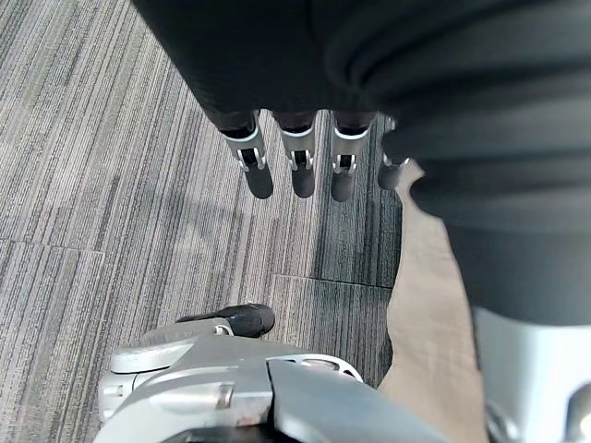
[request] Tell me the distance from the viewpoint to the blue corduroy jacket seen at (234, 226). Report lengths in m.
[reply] not in the image
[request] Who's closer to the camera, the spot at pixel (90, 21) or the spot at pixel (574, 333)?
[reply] the spot at pixel (574, 333)
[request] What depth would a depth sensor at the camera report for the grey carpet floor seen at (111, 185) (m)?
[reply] approximately 0.580 meters
